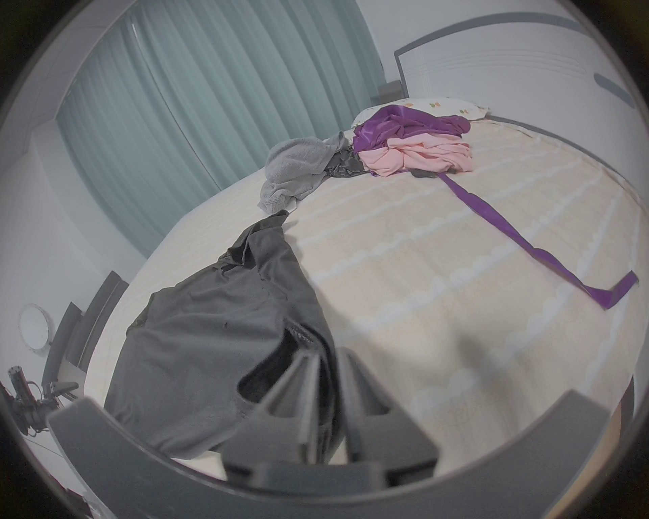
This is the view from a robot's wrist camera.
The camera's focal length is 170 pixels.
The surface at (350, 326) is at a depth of 150mm.
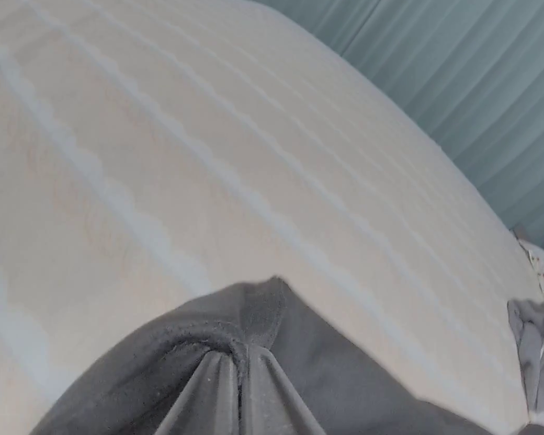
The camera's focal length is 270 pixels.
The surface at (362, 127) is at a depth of 448mm.
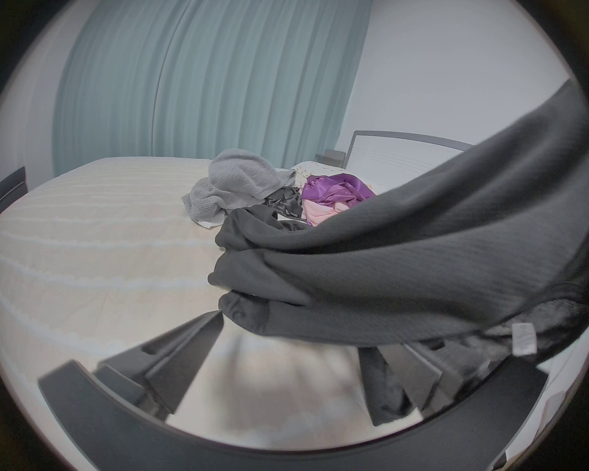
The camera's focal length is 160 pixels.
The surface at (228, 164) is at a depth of 299mm.
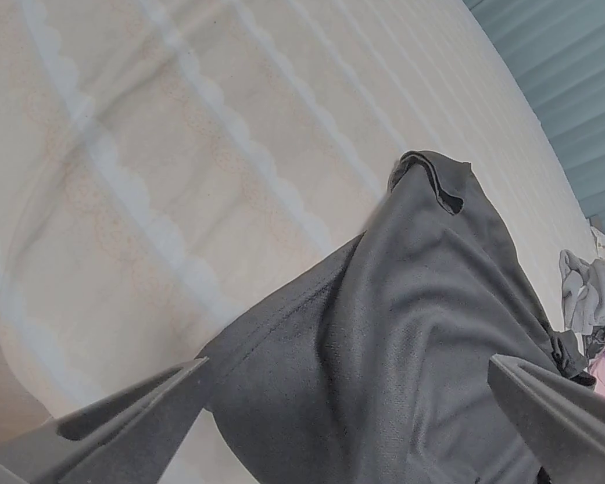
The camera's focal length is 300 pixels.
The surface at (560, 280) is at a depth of 477mm.
